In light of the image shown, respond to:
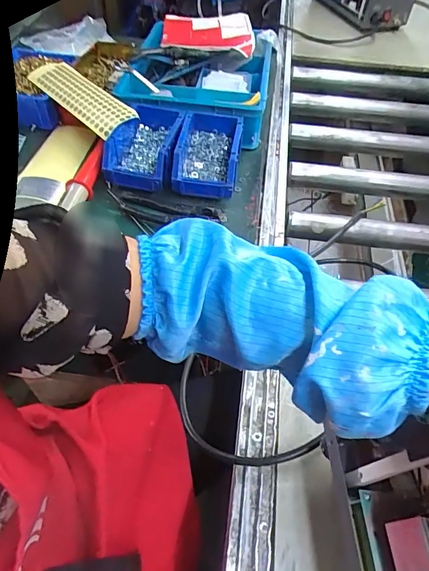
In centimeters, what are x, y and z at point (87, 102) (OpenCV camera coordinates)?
(-22.7, -32.8, 71.5)

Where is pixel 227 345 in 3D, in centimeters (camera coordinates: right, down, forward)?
(1.0, 4.5, 30.0)

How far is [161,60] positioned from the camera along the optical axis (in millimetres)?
842

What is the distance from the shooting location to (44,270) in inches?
10.11

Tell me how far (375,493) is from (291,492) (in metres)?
0.096

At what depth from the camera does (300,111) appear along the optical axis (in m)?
1.030

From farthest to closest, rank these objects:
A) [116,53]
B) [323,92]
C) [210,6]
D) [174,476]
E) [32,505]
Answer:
[210,6], [323,92], [116,53], [174,476], [32,505]

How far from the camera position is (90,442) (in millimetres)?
543

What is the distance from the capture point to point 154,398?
0.606 meters

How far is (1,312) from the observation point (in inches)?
9.86

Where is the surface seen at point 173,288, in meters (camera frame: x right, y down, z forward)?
(-0.027, 0.002, 0.268)

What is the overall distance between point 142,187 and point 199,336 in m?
0.412

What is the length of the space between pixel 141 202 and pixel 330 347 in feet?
1.637

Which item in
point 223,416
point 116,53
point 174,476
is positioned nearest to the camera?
point 174,476

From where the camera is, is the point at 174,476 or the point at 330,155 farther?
the point at 330,155

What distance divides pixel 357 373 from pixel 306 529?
25.9cm

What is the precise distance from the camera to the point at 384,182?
0.798m

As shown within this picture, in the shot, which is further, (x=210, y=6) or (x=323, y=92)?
(x=210, y=6)

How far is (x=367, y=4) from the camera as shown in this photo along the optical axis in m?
1.161

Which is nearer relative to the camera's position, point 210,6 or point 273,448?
point 273,448

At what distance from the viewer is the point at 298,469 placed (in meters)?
0.428

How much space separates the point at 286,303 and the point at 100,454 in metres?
0.402

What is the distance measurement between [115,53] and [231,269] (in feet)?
2.782
